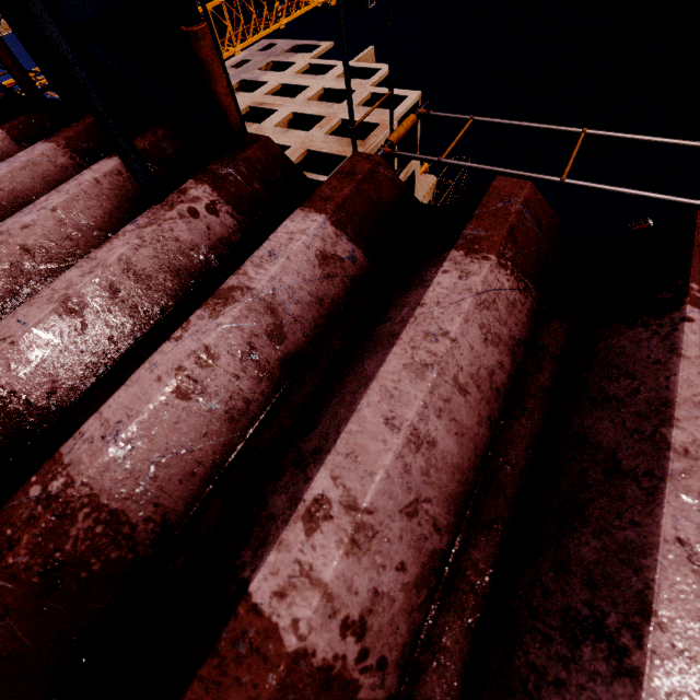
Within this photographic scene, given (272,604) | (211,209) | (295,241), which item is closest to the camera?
(272,604)

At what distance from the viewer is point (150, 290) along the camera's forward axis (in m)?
1.09

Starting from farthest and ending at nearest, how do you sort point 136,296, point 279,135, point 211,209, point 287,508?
point 279,135, point 211,209, point 136,296, point 287,508

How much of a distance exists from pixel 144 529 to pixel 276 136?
26042 mm

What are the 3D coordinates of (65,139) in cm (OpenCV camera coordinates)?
(-133, -98, 163)

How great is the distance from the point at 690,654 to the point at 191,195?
1.55m

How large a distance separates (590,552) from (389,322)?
574 mm

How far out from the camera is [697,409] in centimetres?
61

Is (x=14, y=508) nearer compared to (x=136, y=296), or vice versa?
(x=14, y=508)

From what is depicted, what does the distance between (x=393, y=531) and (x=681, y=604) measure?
40 cm

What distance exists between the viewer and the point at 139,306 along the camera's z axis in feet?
3.51

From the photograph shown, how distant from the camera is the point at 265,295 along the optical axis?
918 millimetres

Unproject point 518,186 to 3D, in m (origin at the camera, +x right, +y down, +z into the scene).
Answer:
(0.49, -0.48, 1.02)

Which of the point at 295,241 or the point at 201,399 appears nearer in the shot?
the point at 201,399

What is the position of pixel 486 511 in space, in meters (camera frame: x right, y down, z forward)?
(0.27, 0.32, 0.69)

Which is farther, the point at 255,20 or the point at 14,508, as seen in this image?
the point at 255,20

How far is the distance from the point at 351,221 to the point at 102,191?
1.04 metres

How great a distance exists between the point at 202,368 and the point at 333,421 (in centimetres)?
34

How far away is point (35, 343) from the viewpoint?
93 centimetres

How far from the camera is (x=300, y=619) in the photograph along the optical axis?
0.51 meters

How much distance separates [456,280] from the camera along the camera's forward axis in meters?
0.84

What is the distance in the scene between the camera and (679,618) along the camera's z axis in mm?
463

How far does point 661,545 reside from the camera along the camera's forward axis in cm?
51
